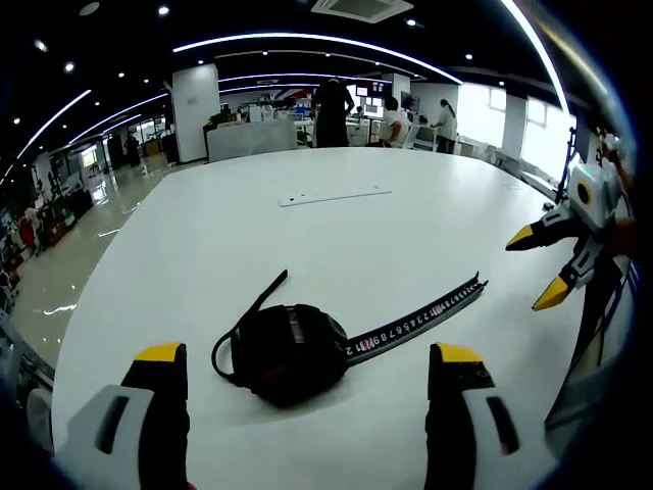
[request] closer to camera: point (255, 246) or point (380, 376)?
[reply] point (380, 376)
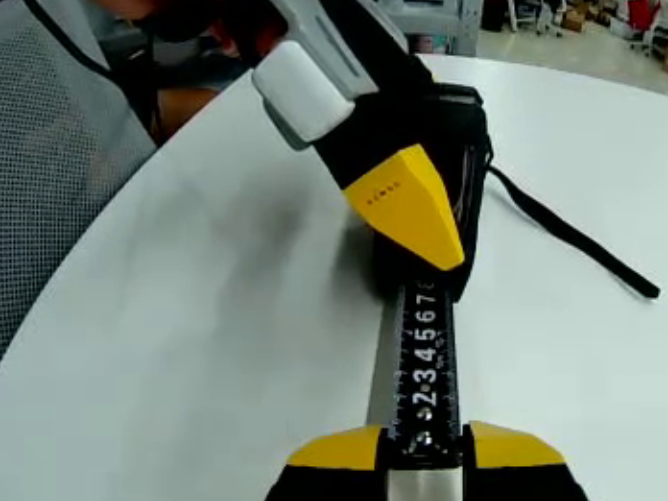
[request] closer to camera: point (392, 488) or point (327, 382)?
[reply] point (392, 488)
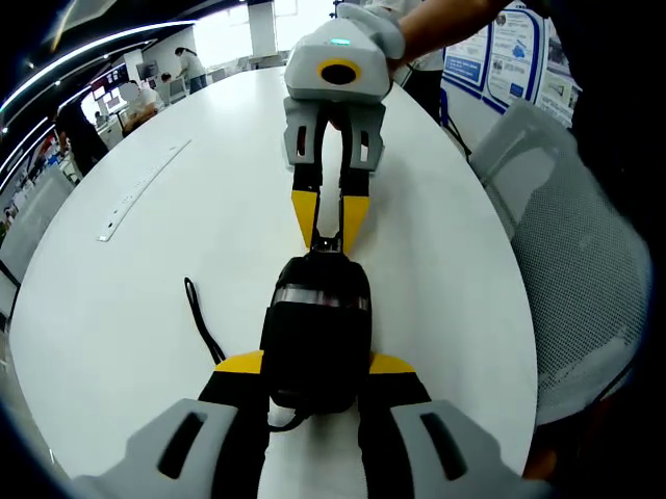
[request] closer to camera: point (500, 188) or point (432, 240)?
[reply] point (432, 240)
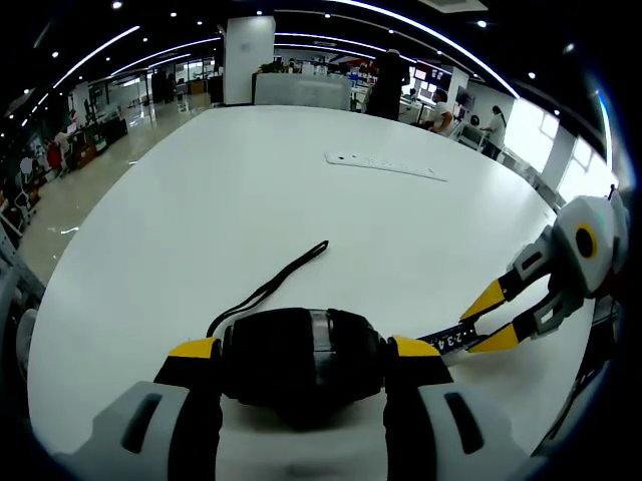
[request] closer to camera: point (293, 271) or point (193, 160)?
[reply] point (293, 271)
